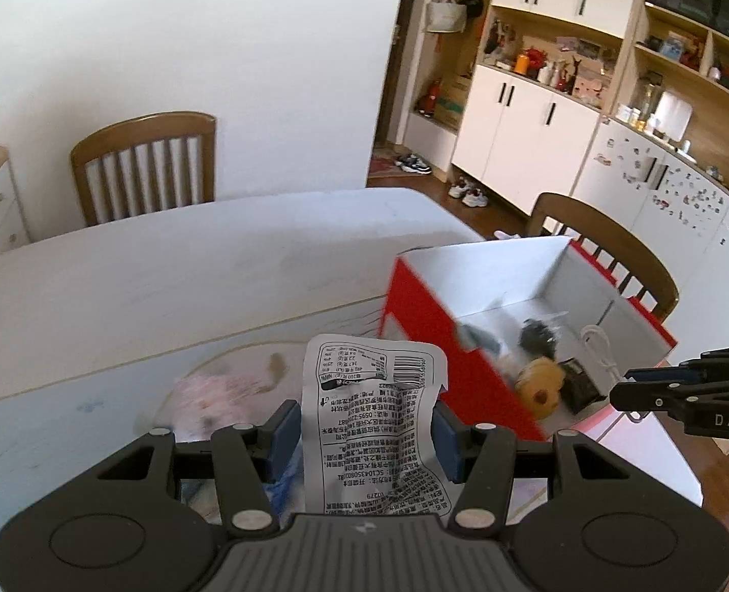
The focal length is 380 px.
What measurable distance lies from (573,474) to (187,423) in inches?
10.51

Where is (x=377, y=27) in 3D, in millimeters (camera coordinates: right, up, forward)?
(45, 929, 1074)

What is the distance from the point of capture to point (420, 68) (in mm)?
2701

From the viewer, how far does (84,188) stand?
82.6 cm

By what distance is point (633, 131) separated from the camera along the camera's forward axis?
56.64 inches

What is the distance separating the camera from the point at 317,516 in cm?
5.9

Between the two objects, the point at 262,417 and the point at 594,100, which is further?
the point at 594,100

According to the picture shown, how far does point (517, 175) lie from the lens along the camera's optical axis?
2.189 m

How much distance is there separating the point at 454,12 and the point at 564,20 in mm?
1006

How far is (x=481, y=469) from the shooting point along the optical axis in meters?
0.075

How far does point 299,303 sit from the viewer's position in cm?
44.0

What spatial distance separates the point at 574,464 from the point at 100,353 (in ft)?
1.377

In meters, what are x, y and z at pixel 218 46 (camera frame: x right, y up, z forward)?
(-0.429, 0.745, 0.888)

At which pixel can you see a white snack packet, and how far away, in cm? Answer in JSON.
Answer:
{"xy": [368, 416], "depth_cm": 15.0}

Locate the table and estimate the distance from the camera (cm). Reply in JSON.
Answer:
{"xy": [165, 263], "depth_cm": 45.4}

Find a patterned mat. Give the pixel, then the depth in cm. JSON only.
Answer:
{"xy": [89, 400], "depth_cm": 28.7}

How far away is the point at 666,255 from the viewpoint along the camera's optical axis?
1.446 m

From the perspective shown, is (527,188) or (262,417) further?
(527,188)

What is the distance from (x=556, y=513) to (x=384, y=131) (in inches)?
135.30

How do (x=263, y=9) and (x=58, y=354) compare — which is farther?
(x=263, y=9)
